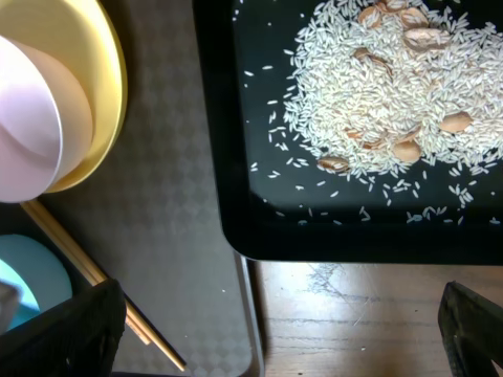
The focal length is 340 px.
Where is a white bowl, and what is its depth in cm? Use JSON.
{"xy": [19, 115], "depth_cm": 27.5}
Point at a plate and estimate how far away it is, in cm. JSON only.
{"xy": [63, 26], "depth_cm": 24.8}
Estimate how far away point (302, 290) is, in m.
0.279
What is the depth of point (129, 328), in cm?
32.5
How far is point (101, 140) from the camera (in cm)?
26.2
